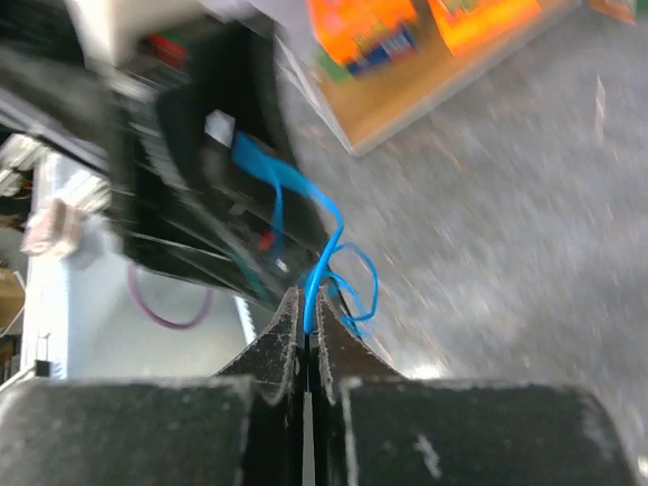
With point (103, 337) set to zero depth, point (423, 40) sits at -0.107 m.
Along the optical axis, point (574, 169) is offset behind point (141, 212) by 0.215 m.
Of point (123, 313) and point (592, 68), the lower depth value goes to point (592, 68).
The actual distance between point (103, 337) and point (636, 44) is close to 0.766 m.
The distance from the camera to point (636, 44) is 0.430 m.
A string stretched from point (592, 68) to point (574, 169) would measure 0.116 m.
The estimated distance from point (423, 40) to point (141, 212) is 0.483 m.
